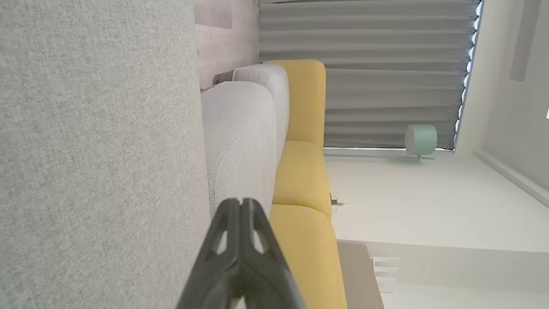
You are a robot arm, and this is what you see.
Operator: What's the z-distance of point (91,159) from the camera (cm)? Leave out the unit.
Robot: 16.4
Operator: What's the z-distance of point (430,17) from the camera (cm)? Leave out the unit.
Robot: 342.1
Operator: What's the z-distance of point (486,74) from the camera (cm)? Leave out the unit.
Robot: 348.9
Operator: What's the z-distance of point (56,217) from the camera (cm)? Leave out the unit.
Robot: 14.0
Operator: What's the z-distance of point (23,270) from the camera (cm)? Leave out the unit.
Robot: 12.1
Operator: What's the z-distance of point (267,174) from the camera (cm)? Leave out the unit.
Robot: 116.6
